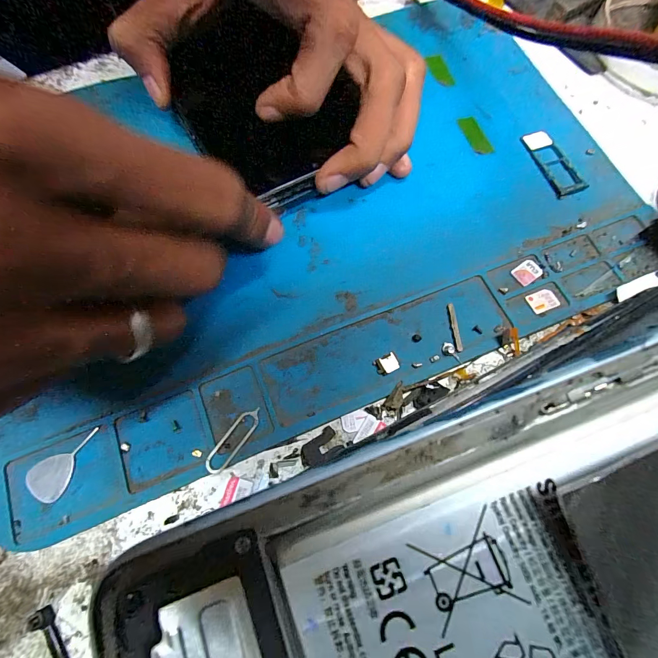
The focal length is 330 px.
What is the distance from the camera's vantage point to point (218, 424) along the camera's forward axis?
0.403ft

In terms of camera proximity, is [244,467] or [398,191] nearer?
[244,467]

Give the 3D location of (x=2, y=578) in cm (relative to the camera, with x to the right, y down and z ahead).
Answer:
(-10.6, 8.1, 10.8)

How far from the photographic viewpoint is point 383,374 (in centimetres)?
13.0

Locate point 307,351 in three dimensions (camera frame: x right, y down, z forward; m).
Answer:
(-0.008, 0.009, 0.133)

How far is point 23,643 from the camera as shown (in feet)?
0.339

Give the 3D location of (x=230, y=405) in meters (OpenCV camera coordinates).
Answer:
(-0.037, 0.029, 0.125)

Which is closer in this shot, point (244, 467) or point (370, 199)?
point (244, 467)

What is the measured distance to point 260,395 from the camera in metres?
0.126

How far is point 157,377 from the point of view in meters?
0.127

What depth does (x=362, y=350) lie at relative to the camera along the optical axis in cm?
13.3

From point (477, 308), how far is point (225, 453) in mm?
115

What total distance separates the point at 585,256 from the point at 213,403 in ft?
0.561

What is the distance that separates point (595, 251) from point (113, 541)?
22.2 cm

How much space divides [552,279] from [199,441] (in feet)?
0.520

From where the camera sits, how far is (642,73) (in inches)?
6.95

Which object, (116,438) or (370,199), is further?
(370,199)

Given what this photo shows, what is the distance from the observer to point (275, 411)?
0.409 feet

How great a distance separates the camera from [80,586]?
4.26 inches

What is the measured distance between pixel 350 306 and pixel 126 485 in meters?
0.104

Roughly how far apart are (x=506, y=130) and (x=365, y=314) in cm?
12.6
